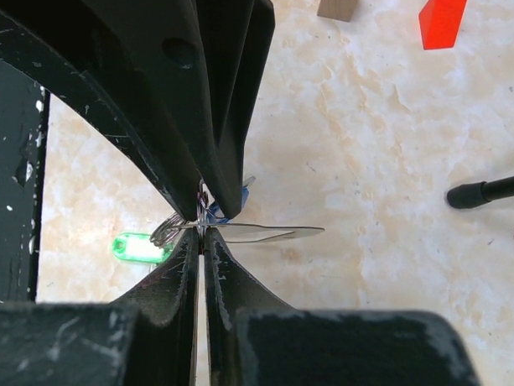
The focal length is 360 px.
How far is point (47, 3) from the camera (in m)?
0.081
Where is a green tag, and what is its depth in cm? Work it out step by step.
Location: (132, 247)
Edges: (140, 262), (143, 233)
Apparent size = sqrt((143 - 140)^2 + (262 - 233)^2) = 29 px
Actual size: about 2.3 cm
Depth = focal length * actual size / apparent size = 360 * 2.3 / 29 = 28.6 cm
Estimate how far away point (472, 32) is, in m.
0.310
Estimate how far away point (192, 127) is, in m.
0.104
